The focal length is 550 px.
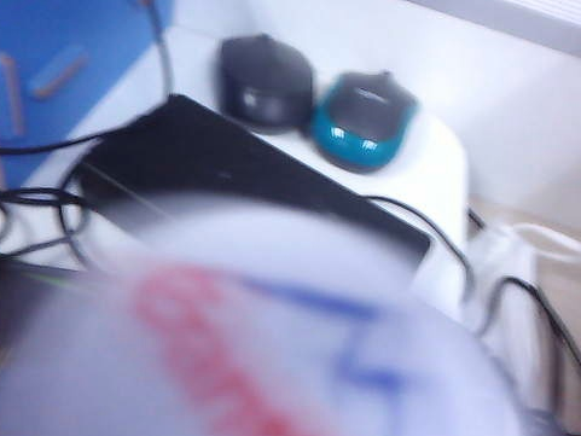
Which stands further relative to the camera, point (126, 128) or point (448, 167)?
point (448, 167)

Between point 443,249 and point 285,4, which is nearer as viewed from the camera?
point 443,249

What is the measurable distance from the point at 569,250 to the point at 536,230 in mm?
39

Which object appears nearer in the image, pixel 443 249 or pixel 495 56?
pixel 443 249

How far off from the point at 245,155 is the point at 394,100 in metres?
0.118

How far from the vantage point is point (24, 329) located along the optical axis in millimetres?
219

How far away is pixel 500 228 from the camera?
1.209ft

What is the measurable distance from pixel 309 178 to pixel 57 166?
0.127 meters

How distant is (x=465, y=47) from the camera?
1.194 feet

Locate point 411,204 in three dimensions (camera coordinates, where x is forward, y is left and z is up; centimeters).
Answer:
(32.1, -6.9, 0.8)

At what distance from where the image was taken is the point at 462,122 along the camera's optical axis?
0.398 m

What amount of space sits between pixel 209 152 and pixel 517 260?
0.211 meters

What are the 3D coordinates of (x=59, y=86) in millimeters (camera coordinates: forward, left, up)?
(261, 112, 64)

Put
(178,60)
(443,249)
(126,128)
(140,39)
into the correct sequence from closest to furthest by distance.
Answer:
(126,128) → (443,249) → (140,39) → (178,60)

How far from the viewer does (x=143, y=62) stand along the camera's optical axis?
13.77 inches

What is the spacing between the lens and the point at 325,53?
15.25 inches

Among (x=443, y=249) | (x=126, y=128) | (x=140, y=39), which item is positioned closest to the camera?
(x=126, y=128)

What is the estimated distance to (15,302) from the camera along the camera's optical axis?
226 millimetres

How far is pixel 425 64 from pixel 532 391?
21.3cm

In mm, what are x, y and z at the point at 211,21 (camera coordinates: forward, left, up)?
(390, 57, 142)

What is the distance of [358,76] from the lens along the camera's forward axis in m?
0.350

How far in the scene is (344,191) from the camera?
0.889 feet

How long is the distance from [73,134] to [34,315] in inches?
4.25
